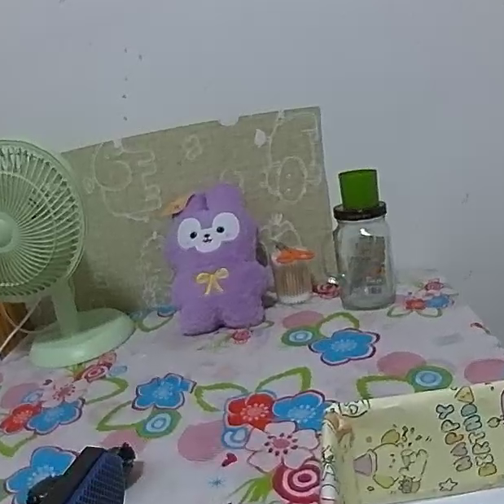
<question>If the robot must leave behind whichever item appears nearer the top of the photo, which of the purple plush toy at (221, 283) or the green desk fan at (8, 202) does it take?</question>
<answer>the purple plush toy</answer>
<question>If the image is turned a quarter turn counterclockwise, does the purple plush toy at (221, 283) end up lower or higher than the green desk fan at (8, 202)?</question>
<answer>higher</answer>
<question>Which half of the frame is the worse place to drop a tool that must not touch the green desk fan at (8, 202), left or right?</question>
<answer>left</answer>
